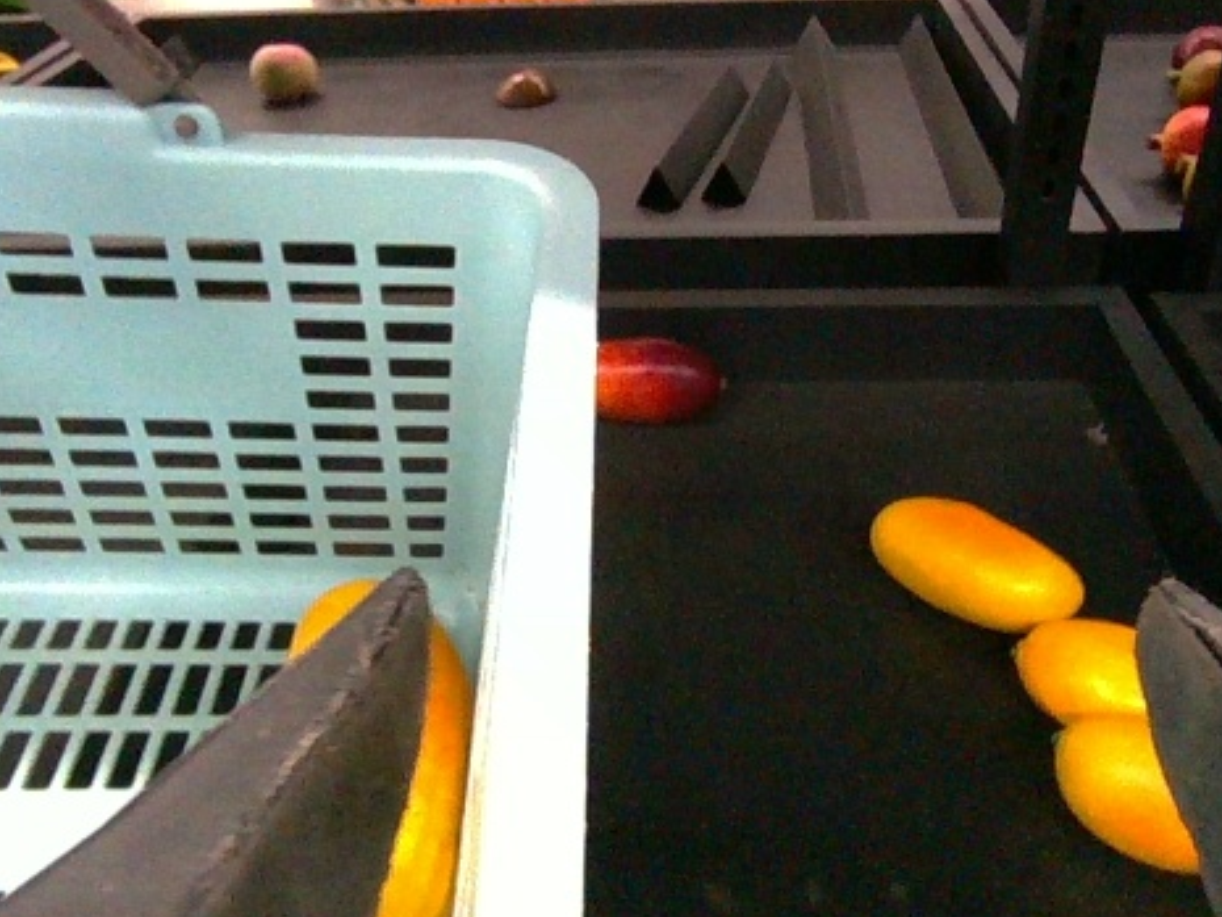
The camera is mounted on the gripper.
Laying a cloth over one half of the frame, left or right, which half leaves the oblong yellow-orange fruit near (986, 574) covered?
right
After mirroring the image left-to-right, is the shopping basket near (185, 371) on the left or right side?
right
